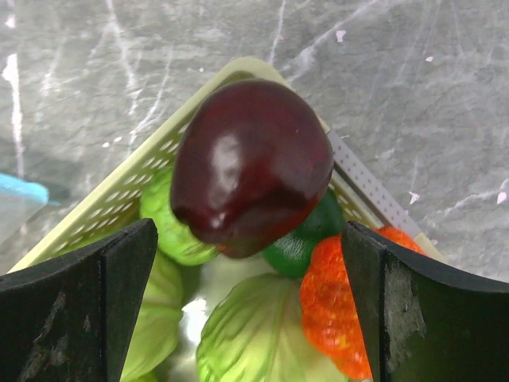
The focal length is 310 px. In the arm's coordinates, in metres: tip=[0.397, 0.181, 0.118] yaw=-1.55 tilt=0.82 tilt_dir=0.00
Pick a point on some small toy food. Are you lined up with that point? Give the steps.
Small toy food: pixel (253, 162)
Where the gripper would land if it went straight down: (254, 224)
Error right in the image ~ 0.000 m
Error up in the image ~ 0.028 m
Image right, in the arm's axes = (cos(yaw), sin(yaw)) = (cos(-1.55), sin(-1.55)) = (0.021, -1.000)
Image up, in the arm's axes = (-sin(yaw), cos(yaw)) = (1.000, 0.021)
Move = error right * image right + error up * image up = 0.000 * (0.021, -1.000) + 0.028 * (1.000, 0.021) = (0.028, 0.001) m
Target = tip + move = (0.397, 0.181) + (0.028, 0.001) = (0.425, 0.182) m
Length of the move = sqrt(0.028**2 + 0.001**2) = 0.028 m
Lined up (within 0.02 m)? 0.028 >= 0.02, so no
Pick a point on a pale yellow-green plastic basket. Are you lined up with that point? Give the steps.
Pale yellow-green plastic basket: pixel (110, 207)
Where the gripper would land if it went straight down: (254, 224)
Error right in the image ~ -0.090 m
Error up in the image ~ 0.003 m
Image right, in the arm's axes = (cos(yaw), sin(yaw)) = (cos(-1.55), sin(-1.55)) = (0.021, -1.000)
Image up, in the arm's axes = (-sin(yaw), cos(yaw)) = (1.000, 0.021)
Move = error right * image right + error up * image up = -0.090 * (0.021, -1.000) + 0.003 * (1.000, 0.021) = (0.001, 0.090) m
Target = tip + move = (0.397, 0.181) + (0.001, 0.090) = (0.398, 0.271) m
Length of the move = sqrt(0.001**2 + 0.090**2) = 0.090 m
Lined up (within 0.02 m)? 0.090 >= 0.02, so no
